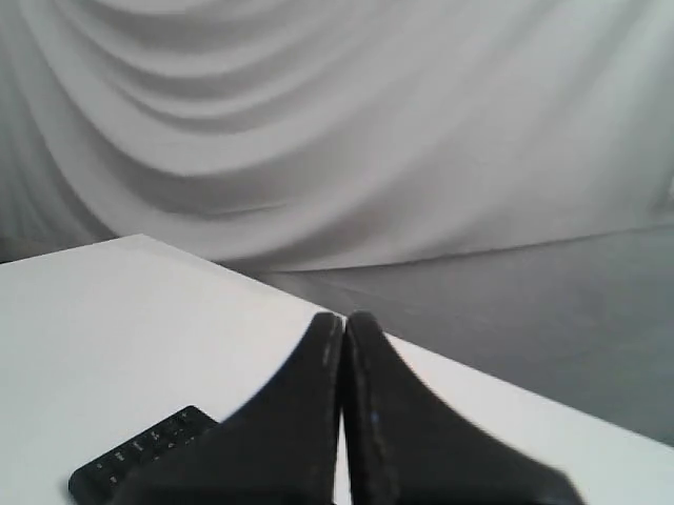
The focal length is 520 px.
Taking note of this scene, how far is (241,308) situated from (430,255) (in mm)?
522

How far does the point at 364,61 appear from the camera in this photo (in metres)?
1.163

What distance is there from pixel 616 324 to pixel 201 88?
3.623 feet

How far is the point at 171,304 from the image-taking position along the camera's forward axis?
84.9 centimetres

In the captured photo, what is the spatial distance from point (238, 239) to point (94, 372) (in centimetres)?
82.5

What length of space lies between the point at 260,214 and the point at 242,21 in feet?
1.582

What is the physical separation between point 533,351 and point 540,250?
232 millimetres

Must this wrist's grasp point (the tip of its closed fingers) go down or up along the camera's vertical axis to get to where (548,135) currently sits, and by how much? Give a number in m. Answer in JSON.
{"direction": "up", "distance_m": 0.220}

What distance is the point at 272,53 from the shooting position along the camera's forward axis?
1236 millimetres

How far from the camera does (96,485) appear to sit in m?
0.474

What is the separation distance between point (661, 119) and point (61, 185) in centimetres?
163.4

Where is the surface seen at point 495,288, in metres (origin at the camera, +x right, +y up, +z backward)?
(0.352, -0.126, -1.151)

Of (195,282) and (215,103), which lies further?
(215,103)

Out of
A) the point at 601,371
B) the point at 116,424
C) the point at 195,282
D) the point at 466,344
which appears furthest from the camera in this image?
the point at 466,344

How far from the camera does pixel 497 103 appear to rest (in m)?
1.041

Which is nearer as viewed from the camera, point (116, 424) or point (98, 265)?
point (116, 424)

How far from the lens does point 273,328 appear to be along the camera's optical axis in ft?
2.607

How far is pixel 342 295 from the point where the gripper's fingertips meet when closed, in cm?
126.7

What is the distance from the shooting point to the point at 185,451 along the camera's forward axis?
62 millimetres

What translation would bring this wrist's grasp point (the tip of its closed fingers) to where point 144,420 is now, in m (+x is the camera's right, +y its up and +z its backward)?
(-0.215, -0.177, -0.464)

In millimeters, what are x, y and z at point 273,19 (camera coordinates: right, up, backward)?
(-145, 491, -1205)

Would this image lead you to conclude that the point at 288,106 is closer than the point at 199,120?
Yes

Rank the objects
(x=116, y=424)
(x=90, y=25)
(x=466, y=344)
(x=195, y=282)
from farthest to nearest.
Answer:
1. (x=90, y=25)
2. (x=466, y=344)
3. (x=195, y=282)
4. (x=116, y=424)

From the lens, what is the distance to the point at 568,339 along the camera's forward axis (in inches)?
43.14

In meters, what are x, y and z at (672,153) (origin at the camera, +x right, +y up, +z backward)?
(0.584, 0.137, -0.911)

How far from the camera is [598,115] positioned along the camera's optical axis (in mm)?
955

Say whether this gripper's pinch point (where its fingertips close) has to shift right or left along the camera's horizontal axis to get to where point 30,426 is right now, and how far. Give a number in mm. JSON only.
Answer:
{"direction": "left", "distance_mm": 330}
